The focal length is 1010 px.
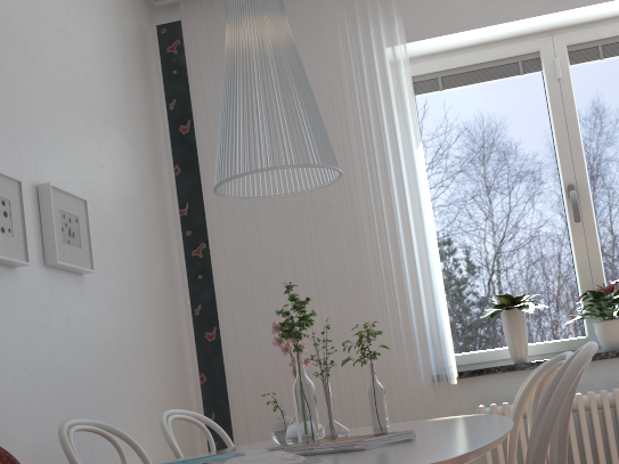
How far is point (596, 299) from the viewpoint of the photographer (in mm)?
4402

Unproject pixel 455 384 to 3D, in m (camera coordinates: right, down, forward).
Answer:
(0.63, 0.66, 4.36)

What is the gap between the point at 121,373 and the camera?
3.79 meters

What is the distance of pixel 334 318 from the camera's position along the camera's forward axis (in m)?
4.50

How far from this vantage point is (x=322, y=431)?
2423 millimetres

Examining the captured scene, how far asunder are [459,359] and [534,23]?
156 cm

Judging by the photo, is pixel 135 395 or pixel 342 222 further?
pixel 342 222

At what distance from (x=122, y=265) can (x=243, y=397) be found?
0.92 meters

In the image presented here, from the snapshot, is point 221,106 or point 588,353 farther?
point 221,106

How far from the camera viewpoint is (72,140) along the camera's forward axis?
3722 mm

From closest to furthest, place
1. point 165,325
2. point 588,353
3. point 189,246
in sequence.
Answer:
point 588,353 < point 165,325 < point 189,246

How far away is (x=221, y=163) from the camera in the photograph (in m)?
2.22

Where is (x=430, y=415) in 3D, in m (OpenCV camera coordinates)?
(0.52, 0.80, 4.36)

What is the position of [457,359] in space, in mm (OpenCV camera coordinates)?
(684, 591, 4671)

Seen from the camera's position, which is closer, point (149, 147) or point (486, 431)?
point (486, 431)

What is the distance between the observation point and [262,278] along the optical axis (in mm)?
4599

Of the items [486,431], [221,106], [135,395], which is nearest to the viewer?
[486,431]

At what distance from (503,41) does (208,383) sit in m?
2.12

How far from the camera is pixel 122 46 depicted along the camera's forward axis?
4486mm

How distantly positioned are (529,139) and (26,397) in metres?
2.75

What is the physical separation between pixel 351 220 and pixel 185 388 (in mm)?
1065

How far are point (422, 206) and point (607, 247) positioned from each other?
2.89 ft

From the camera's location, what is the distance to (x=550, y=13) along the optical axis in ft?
15.1
